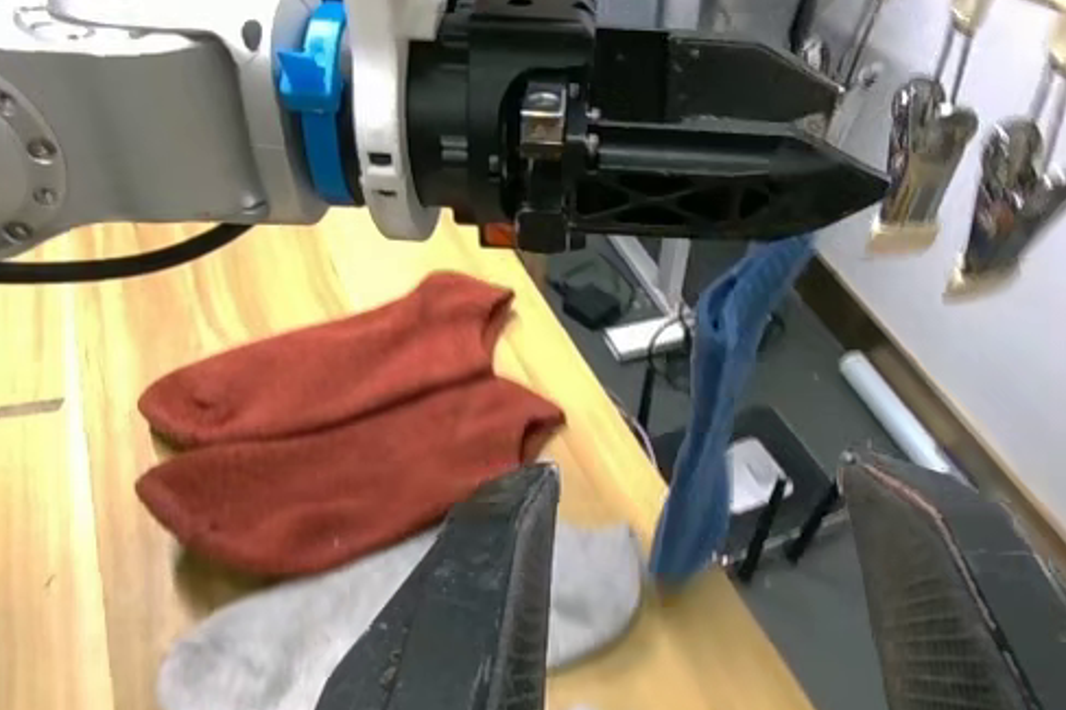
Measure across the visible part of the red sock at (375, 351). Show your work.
Physical span ≈ 19.1 cm
Edges: (154, 428), (507, 307)
Span in the image = √((507 − 154)² + (428 − 307)²) = 373 px
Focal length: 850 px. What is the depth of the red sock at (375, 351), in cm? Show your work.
Depth = focal length × physical span ÷ span in the image = 850 × 19.1 ÷ 373 = 43.5 cm
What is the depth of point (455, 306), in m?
0.483
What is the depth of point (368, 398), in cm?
42.7
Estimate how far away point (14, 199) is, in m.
0.208
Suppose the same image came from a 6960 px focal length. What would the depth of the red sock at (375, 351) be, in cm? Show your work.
Depth = focal length × physical span ÷ span in the image = 6960 × 19.1 ÷ 373 = 356.4 cm
